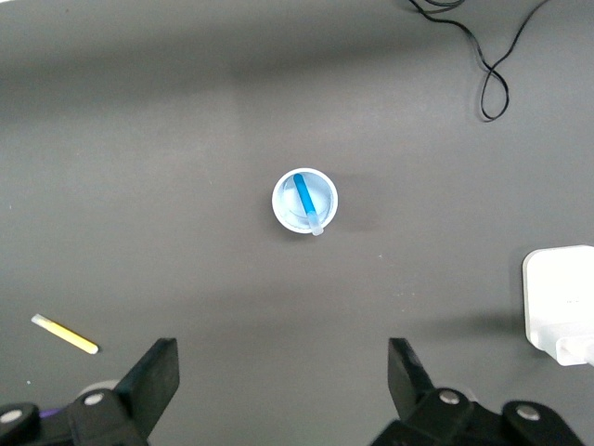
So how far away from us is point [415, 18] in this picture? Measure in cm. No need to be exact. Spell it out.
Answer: fifty-four centimetres
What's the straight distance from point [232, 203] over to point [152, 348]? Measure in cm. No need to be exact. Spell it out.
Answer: forty-eight centimetres
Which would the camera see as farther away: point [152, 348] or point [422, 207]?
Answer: point [422, 207]
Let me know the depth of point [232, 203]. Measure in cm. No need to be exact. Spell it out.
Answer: sixty-one centimetres
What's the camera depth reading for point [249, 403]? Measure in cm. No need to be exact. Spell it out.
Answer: sixty-six centimetres
